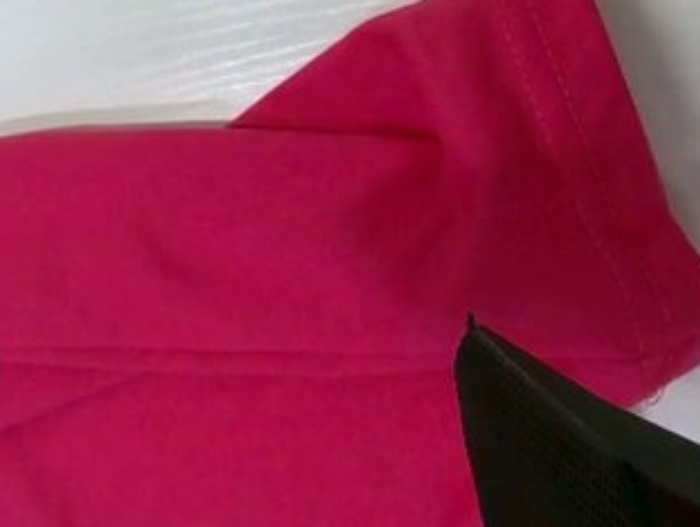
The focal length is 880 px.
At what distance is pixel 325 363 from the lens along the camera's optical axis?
0.808 ft

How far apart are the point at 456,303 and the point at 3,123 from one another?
169 millimetres

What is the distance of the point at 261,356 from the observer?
0.832ft

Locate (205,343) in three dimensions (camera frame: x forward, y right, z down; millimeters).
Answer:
(255, -43, 24)

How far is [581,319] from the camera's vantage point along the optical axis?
21.2 cm

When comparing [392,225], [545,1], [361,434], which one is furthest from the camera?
[361,434]

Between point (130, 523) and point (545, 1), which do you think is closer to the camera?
point (545, 1)

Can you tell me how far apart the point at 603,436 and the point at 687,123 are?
129mm

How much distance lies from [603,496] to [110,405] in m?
0.224

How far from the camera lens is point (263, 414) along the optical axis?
0.265 meters

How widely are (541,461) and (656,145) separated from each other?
12.2 centimetres

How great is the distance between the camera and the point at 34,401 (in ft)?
0.964

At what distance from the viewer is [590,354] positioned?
21.4 cm

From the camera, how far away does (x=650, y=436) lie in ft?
0.329

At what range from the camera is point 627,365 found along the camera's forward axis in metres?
0.212

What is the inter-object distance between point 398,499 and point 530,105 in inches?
4.53

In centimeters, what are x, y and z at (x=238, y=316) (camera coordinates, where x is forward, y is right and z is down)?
(24.9, -3.2, 1.5)

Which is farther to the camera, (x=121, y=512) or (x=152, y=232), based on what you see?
(x=121, y=512)

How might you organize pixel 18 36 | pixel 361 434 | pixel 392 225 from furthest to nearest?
1. pixel 18 36
2. pixel 361 434
3. pixel 392 225

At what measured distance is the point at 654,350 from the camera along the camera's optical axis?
8.20 inches

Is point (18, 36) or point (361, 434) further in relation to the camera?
point (18, 36)

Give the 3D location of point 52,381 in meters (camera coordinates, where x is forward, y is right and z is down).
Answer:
(0.288, -0.101, 0.040)

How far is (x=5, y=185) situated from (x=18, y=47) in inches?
1.85
